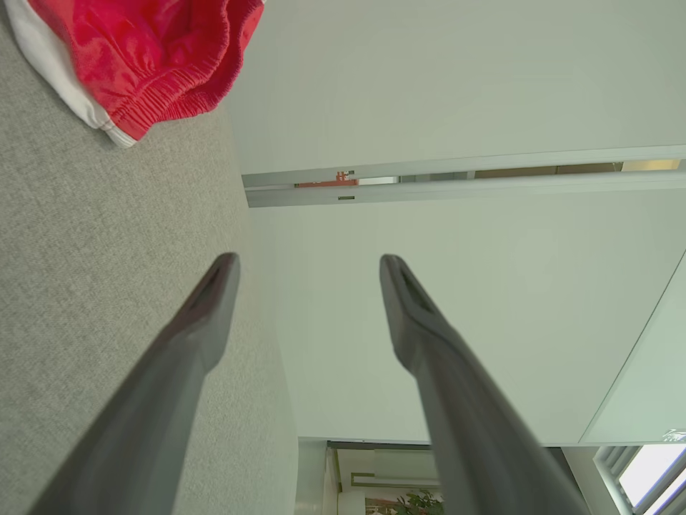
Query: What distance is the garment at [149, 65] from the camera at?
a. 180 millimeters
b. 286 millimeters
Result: a.
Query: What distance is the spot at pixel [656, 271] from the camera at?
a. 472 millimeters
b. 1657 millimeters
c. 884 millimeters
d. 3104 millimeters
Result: c.
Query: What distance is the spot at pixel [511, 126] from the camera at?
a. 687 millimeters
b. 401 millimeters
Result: a.
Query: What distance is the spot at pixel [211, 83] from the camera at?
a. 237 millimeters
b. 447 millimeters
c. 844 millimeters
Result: a.
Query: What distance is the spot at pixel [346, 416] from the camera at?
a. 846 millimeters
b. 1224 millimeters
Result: b.
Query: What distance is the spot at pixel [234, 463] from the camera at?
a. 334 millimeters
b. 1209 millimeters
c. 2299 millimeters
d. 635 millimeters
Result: a.
